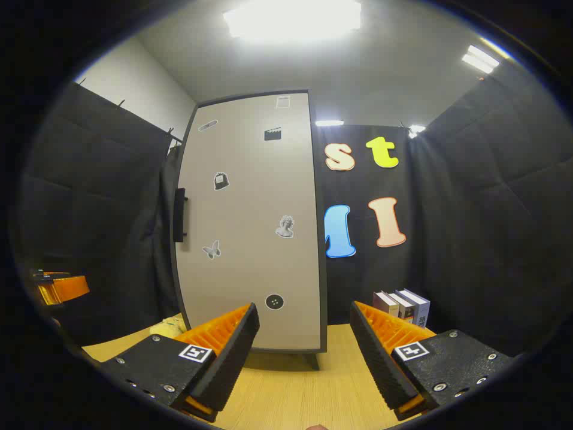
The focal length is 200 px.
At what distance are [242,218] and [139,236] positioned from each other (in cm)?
97.1

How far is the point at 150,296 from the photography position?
32.38 inches

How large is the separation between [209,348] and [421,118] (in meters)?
3.135

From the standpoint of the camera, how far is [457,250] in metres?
0.598

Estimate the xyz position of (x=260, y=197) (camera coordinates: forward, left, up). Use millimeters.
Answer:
(420, 58, 44)

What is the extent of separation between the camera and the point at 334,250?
0.863 meters

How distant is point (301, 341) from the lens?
343mm

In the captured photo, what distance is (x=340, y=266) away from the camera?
0.850m

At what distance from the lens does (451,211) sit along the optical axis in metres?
0.673

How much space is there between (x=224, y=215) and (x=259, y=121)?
0.976 feet

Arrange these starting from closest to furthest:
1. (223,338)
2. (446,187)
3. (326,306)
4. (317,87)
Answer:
1. (223,338)
2. (326,306)
3. (446,187)
4. (317,87)

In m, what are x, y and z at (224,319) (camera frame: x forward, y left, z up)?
(0.115, 0.047, -0.085)

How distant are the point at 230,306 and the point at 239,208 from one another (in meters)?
0.257

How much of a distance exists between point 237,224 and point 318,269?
20.6cm

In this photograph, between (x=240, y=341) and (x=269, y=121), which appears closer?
(x=240, y=341)

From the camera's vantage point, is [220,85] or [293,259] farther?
[220,85]

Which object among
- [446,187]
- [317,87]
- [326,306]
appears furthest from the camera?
[317,87]

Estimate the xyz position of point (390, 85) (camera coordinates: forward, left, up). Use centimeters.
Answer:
(151.0, -117.8, 177.5)

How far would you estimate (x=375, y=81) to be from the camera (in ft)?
4.993

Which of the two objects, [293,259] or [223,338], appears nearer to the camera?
[223,338]

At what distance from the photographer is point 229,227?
418 mm

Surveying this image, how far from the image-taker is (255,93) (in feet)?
1.601

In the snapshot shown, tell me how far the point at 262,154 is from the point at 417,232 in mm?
877
